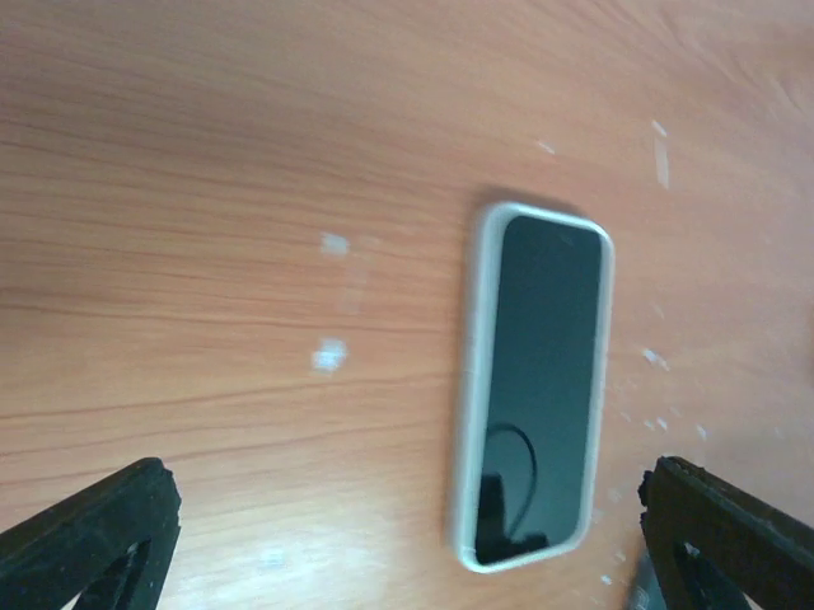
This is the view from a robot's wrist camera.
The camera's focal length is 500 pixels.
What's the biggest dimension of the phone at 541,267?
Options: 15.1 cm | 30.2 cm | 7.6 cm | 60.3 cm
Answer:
15.1 cm
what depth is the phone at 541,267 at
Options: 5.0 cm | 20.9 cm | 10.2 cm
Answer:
20.9 cm
